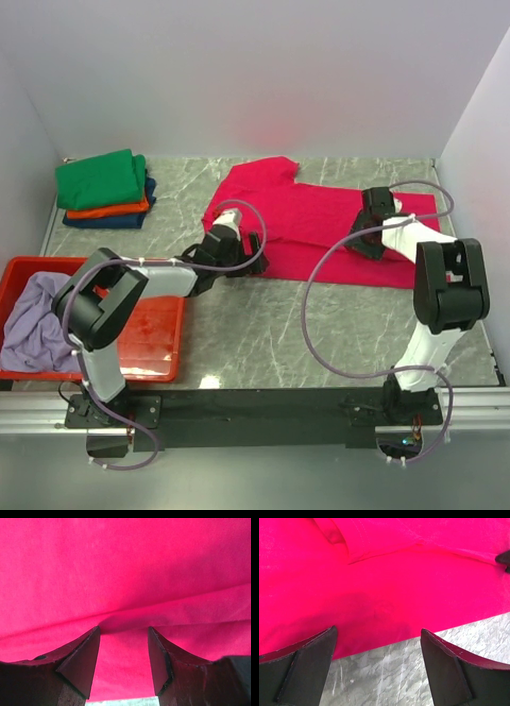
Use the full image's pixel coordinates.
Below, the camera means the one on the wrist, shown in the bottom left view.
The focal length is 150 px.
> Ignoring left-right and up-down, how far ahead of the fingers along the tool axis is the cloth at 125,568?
3.4 centimetres
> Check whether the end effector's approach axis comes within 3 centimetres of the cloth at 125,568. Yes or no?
no
